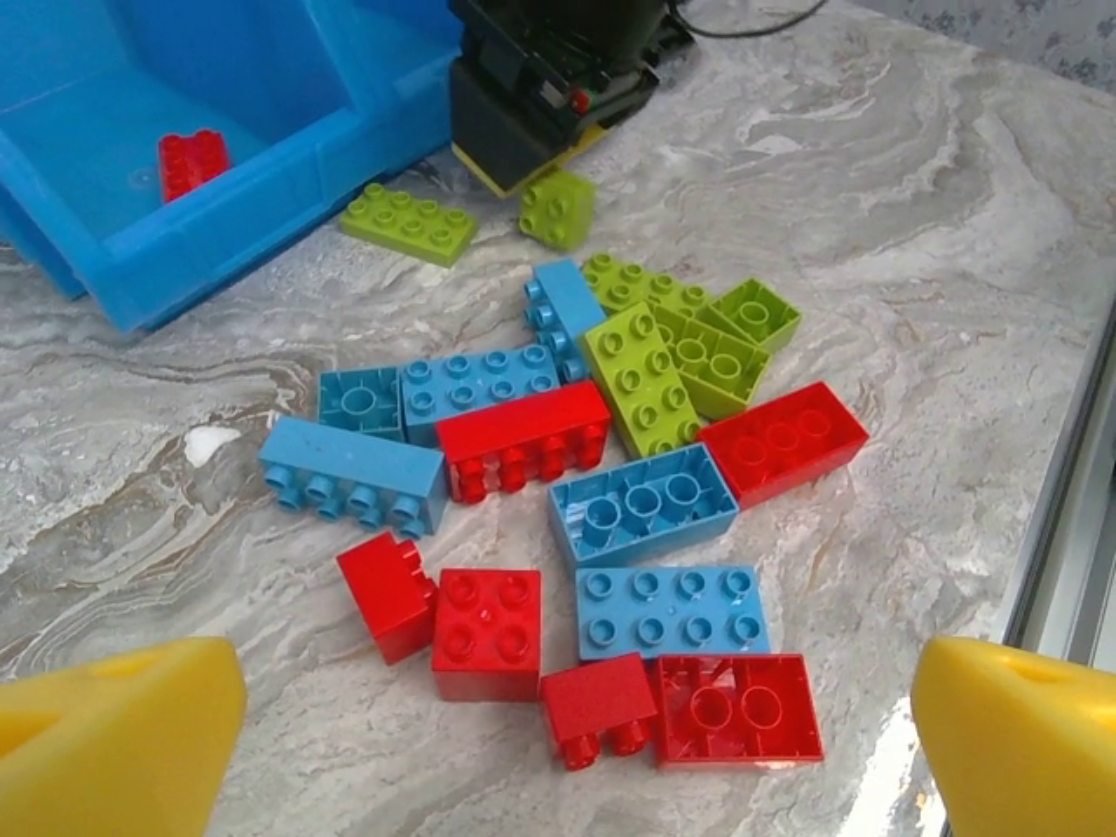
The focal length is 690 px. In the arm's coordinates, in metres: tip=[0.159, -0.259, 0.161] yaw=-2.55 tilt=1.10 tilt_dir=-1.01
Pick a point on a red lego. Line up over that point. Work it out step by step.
Red lego: pixel (490, 609)
Spot straight below the gripper: (546, 821)
Error right in the picture ≈ -0.020 m
Error up in the picture ≈ 0.052 m
Picture right, in the arm's axes = (cos(yaw), sin(yaw)) = (cos(-2.55), sin(-2.55)) = (-0.830, -0.558)
Picture up, in the arm's axes = (-sin(yaw), cos(yaw)) = (0.558, -0.830)
Move = error right × picture right + error up × picture up = -0.020 × (-0.830, -0.558) + 0.052 × (0.558, -0.830) = (0.046, -0.032) m
New position = tip + move = (0.159, -0.259) + (0.046, -0.032) = (0.205, -0.291) m
Distance to move = √(0.046² + (-0.032)²) = 0.056 m
Lined up already (within 0.02 m)? 0.056 ≥ 0.02, so no
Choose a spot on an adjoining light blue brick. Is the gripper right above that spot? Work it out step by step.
Adjoining light blue brick: pixel (335, 471)
Spot straight below the gripper: (546, 821)
Error right in the picture ≈ -0.078 m
Error up in the picture ≈ 0.102 m
Picture right, in the arm's axes = (cos(yaw), sin(yaw)) = (cos(-2.55), sin(-2.55)) = (-0.830, -0.558)
Picture up, in the arm's axes = (-sin(yaw), cos(yaw)) = (0.558, -0.830)
Move = error right × picture right + error up × picture up = -0.078 × (-0.830, -0.558) + 0.102 × (0.558, -0.830) = (0.122, -0.041) m
New position = tip + move = (0.159, -0.259) + (0.122, -0.041) = (0.281, -0.300) m
Distance to move = √(0.122² + (-0.041)²) = 0.129 m
Lined up (within 0.02 m)? 0.129 ≥ 0.02, so no
